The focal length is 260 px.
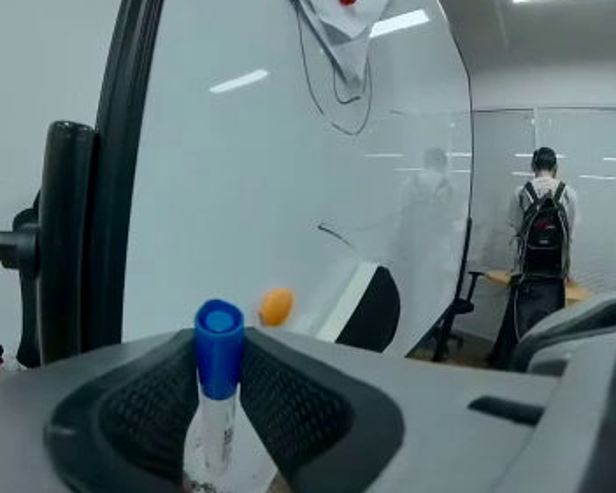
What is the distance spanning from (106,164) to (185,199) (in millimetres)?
45

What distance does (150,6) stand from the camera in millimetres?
80

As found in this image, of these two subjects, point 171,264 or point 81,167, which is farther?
point 171,264

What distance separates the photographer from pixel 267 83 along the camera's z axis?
152 millimetres

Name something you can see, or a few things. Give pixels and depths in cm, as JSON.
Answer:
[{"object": "blue cap", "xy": [218, 357], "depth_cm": 10.1}, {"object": "whiteboard", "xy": [227, 106], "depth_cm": 13.2}]

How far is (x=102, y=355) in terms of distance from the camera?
6.7cm

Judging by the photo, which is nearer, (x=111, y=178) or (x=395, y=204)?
(x=111, y=178)

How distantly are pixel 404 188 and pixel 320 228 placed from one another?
208 millimetres

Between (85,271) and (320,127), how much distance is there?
0.192 metres

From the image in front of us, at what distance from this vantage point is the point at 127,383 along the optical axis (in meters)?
0.058

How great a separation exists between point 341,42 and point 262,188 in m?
0.162

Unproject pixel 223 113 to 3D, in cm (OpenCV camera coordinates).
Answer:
(-4.4, -7.5, 13.1)

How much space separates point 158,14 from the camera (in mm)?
86

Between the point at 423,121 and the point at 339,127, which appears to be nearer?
the point at 339,127

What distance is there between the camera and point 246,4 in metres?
0.125

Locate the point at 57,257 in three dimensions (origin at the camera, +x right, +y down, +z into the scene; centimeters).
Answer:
(-9.6, 0.8, 7.3)

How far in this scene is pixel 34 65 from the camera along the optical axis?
1.480 ft

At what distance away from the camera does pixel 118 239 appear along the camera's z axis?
0.099m
